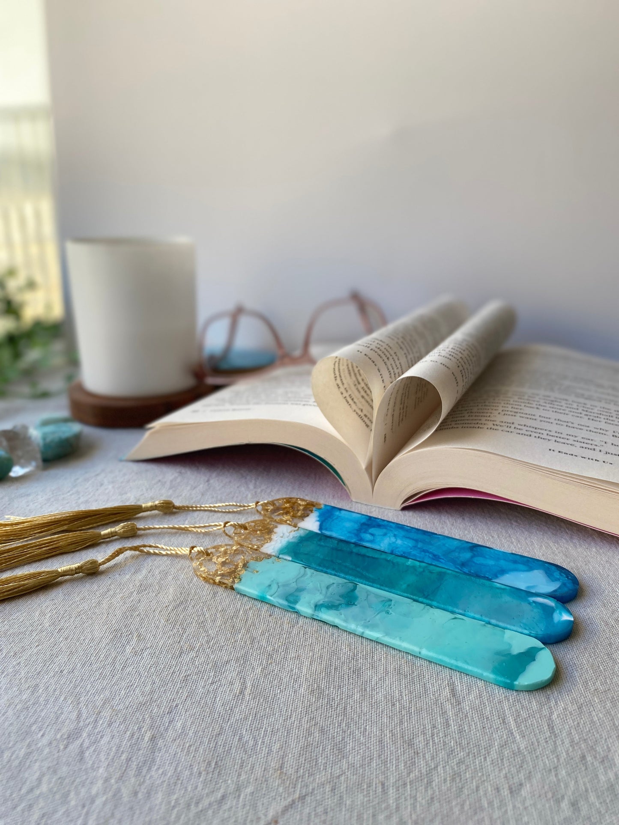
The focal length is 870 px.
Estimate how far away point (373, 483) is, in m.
0.427
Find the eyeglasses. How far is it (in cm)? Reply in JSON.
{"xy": [276, 355], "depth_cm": 63.5}
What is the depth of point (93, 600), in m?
0.366
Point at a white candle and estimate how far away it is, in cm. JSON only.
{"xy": [134, 314], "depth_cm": 52.1}
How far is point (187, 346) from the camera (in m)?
0.554
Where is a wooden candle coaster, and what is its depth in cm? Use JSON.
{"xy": [126, 406], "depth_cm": 53.0}
